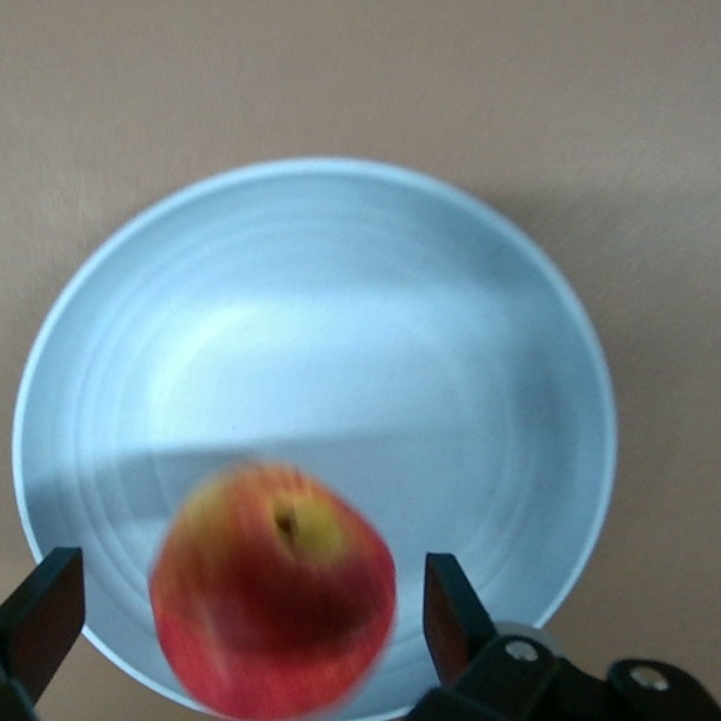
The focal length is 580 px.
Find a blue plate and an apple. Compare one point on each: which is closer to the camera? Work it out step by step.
Blue plate: at (317, 271), depth ≈ 19.7 cm
Apple: at (272, 589), depth ≈ 16.1 cm
Depths: 16.1 < 19.7
Closer to the camera: apple
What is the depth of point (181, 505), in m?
0.216
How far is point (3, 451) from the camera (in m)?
0.217
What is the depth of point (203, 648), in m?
0.159
